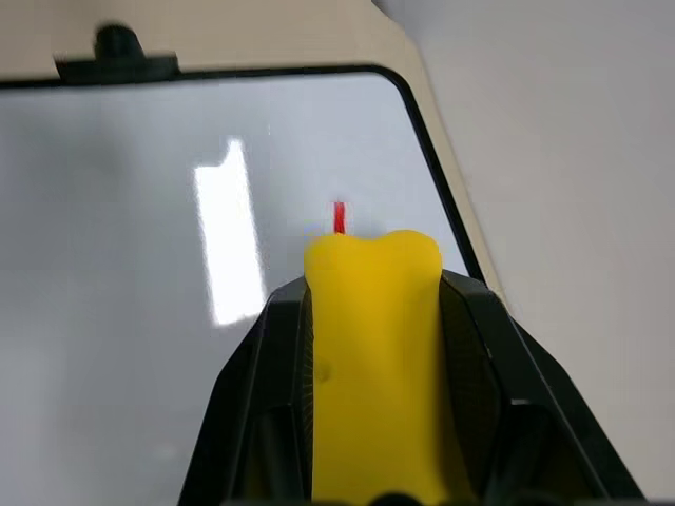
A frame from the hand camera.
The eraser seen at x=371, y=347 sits 0.087 m from the camera.
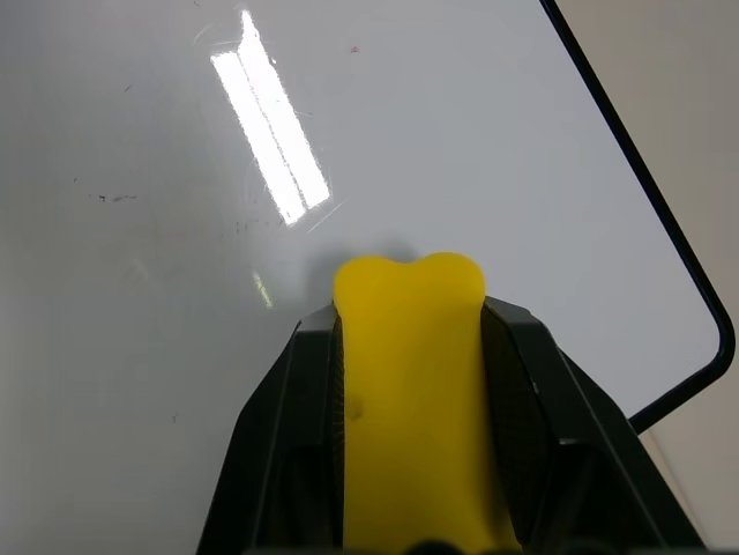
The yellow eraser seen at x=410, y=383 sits 0.087 m from the camera.
